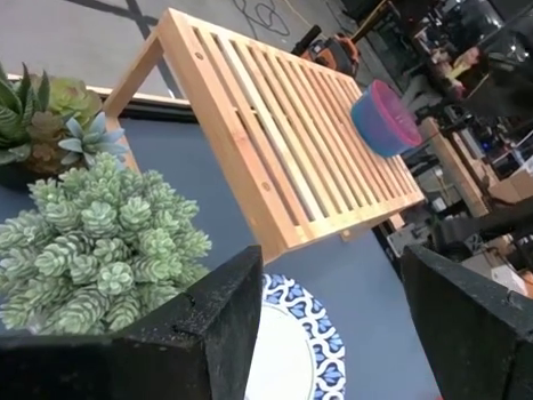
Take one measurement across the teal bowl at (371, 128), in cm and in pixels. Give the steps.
Physical size: about 10.5 cm
Opposite edges: (361, 94), (406, 150)
Size in pixels = sqrt((406 - 361)^2 + (150 - 94)^2) = 72 px
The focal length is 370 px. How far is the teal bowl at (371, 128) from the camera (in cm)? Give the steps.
Distance = focal length * physical size / size in pixels = 370 * 10.5 / 72 = 54.0 cm
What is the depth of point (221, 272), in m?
0.085
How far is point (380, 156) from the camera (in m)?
0.564
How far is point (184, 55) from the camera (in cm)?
33.9
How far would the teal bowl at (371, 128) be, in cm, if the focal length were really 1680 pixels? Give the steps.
Distance = focal length * physical size / size in pixels = 1680 * 10.5 / 72 = 245.0 cm
